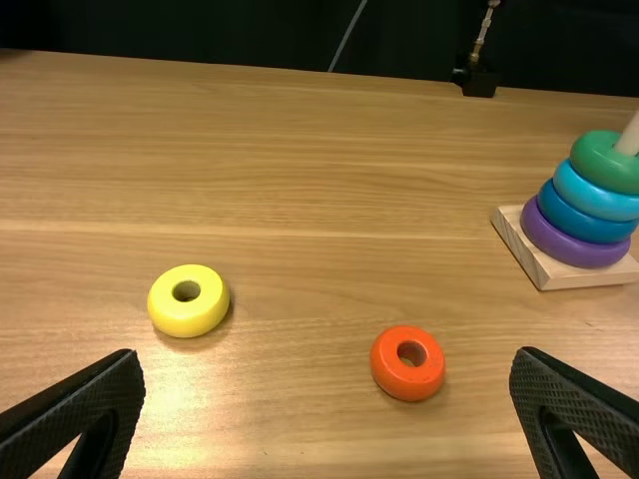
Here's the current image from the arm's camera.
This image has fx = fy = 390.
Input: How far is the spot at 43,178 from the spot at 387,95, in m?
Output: They're about 0.410 metres apart.
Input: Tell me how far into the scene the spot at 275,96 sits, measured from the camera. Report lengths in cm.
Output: 49.3 centimetres, roughly.
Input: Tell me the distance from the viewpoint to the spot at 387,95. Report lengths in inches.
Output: The camera is 20.9 inches from the spot at 387,95.
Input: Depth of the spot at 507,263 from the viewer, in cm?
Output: The depth is 31.0 centimetres.
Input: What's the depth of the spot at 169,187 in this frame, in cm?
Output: Depth: 33.9 centimetres.
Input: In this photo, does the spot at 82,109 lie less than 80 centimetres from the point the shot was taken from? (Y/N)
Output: Y
